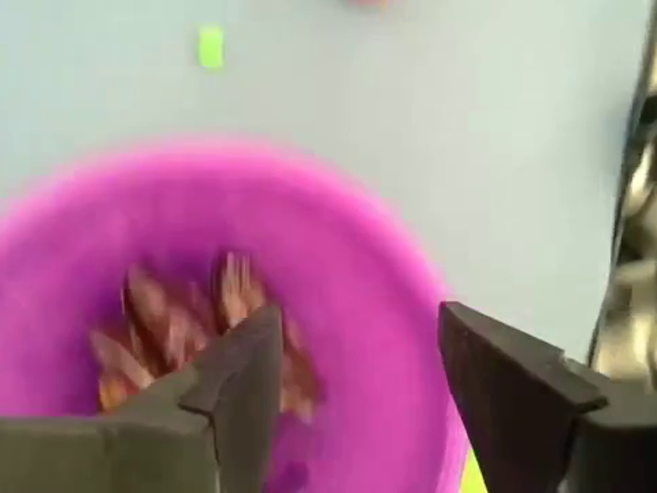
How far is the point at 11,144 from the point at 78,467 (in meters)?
0.245

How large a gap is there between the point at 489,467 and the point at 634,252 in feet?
1.294

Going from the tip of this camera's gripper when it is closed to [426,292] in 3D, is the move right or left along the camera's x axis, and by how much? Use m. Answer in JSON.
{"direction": "right", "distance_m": 0.026}

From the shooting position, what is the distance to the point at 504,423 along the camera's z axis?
7.5 cm

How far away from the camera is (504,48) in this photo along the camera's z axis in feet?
1.164

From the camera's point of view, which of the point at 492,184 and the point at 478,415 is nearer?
the point at 478,415

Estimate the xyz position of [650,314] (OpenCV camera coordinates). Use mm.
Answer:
(285, 60, 394)

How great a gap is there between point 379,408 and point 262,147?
16.8cm

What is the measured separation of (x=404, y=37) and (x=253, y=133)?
13.7cm

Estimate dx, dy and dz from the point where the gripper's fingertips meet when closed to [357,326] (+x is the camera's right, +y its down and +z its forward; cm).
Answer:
(0.5, 1.4, 8.1)

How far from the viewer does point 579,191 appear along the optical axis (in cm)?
37.4

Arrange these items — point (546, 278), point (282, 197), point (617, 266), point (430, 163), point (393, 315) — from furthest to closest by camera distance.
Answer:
point (617, 266), point (546, 278), point (430, 163), point (393, 315), point (282, 197)

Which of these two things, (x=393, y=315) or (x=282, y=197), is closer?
(x=282, y=197)

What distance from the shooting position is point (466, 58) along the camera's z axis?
34.0 cm

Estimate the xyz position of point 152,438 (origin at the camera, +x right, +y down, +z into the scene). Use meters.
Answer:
(-0.018, 0.019, 0.044)

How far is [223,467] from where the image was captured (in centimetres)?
6.5

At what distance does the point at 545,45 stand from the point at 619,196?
14.5cm

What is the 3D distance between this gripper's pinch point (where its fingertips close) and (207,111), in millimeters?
199

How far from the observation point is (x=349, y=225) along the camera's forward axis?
151 mm

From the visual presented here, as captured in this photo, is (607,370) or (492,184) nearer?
(492,184)

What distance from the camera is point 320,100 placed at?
0.291m

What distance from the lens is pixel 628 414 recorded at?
2.26 inches

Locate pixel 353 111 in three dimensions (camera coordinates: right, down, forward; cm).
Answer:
(1.7, -9.1, 29.9)

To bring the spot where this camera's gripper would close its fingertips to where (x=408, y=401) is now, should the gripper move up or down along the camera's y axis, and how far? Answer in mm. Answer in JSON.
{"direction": "down", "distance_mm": 41}

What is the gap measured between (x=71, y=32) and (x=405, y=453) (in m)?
0.268

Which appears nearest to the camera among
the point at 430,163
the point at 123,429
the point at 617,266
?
the point at 123,429

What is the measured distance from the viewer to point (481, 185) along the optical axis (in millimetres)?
336
